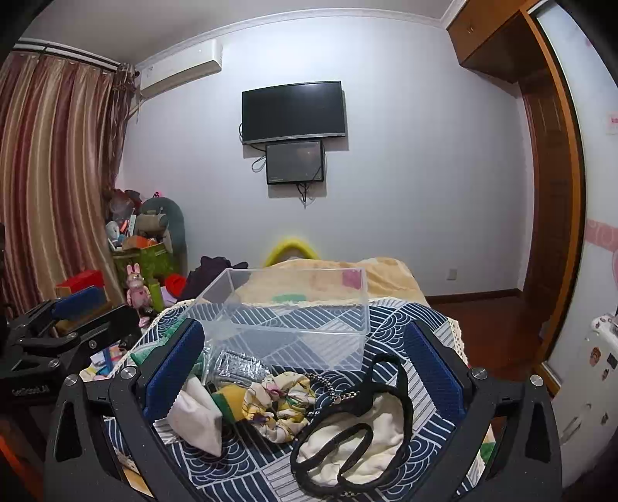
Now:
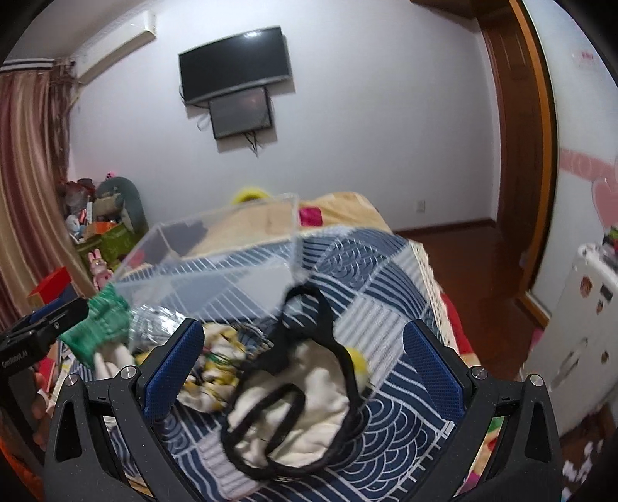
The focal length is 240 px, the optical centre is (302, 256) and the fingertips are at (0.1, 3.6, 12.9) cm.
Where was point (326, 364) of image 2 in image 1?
[392, 410]
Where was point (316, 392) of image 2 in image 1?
[381, 430]
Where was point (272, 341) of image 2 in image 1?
[359, 391]
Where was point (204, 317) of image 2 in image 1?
[271, 362]
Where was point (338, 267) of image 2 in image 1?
[393, 336]
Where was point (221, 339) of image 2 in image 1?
[298, 385]
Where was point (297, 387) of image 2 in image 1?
[369, 426]
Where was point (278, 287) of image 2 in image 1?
[343, 347]
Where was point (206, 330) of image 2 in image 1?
[285, 376]
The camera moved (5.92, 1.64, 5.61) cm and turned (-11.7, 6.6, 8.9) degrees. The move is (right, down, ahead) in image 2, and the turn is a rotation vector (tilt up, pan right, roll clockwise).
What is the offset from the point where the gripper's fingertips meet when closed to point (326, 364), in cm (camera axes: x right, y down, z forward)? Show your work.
Same point in image 1: (392, 410)
Lens distortion: too large to triangulate
Depth ~ 14.5 cm
Right of the camera ~ 1.6 cm
Down from the camera ~ 7.0 cm
From the fingertips = (right, down, depth) - fingertips = (1.6, 7.0, 14.5) - (0.1, 3.6, 12.9) = (1.5, 3.4, 1.6) cm
Between the fingers? no
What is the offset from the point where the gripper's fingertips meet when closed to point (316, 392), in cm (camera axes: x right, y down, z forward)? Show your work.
Same point in image 1: (381, 430)
Lens distortion: too large to triangulate
Depth ~ 13.8 cm
Right of the camera ~ 0.9 cm
Down from the camera ~ 8.8 cm
From the fingertips = (right, down, depth) - fingertips = (0.9, 8.8, 13.8) - (0.1, 3.6, 12.9) = (0.8, 5.2, 0.9) cm
Between the fingers? no
